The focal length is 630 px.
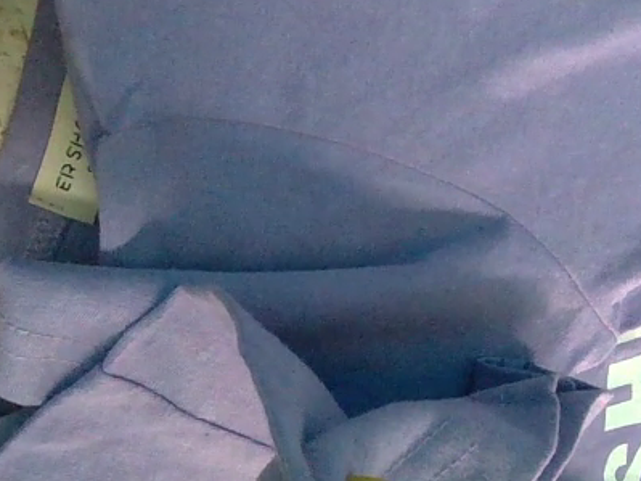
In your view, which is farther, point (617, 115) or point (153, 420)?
point (617, 115)

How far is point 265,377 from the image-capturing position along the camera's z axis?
0.111 m

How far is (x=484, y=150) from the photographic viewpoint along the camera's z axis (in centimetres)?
19.2

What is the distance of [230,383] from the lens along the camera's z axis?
0.161 metres

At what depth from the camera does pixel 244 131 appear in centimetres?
16.9

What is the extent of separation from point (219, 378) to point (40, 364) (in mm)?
43

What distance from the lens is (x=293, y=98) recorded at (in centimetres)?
17.3

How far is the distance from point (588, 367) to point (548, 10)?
11.7cm

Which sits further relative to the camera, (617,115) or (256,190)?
(617,115)

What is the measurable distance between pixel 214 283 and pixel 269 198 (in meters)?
0.030

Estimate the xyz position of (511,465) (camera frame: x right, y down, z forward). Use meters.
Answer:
(0.049, 0.057, 0.154)

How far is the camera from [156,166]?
161 millimetres

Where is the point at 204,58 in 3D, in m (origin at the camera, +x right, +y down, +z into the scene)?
(-0.030, -0.046, 0.165)

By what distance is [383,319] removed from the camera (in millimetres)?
178

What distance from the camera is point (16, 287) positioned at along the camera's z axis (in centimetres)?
13.6

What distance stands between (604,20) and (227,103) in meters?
0.122

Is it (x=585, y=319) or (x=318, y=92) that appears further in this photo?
(x=585, y=319)
